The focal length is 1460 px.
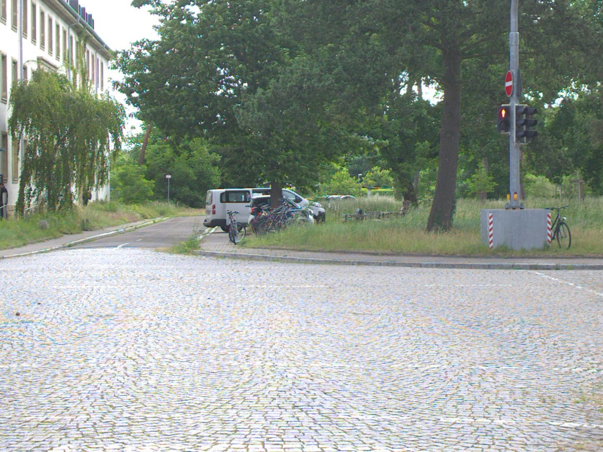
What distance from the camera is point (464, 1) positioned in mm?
39837

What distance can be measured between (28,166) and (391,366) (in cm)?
5693

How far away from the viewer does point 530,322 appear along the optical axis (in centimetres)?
1728

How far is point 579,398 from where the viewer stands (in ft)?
36.6

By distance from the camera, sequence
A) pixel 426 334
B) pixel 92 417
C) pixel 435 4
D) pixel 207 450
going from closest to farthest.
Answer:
pixel 207 450
pixel 92 417
pixel 426 334
pixel 435 4

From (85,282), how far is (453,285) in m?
6.07

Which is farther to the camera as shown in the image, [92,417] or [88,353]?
[88,353]

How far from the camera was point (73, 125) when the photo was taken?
63.5 m

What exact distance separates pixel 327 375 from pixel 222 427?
2.61 m

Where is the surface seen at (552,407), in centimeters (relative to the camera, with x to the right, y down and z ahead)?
(182, 131, 1062)

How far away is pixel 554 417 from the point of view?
10.1 metres

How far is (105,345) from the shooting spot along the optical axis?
567 inches

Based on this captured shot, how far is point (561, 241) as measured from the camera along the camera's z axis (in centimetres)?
3327

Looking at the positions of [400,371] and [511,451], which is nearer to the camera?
[511,451]

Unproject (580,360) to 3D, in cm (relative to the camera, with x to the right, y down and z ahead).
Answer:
(256, 122, 1347)

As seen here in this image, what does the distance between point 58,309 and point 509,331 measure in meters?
6.07

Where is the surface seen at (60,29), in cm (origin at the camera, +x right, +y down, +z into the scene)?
(-1284, -1041, 7785)

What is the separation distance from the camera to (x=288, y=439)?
8.85m

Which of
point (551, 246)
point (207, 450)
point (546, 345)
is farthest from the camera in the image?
point (551, 246)

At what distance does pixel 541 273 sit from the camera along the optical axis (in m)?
26.7

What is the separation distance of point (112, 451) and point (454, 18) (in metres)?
30.8

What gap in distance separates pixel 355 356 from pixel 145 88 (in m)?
41.1

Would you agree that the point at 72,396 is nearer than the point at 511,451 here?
No
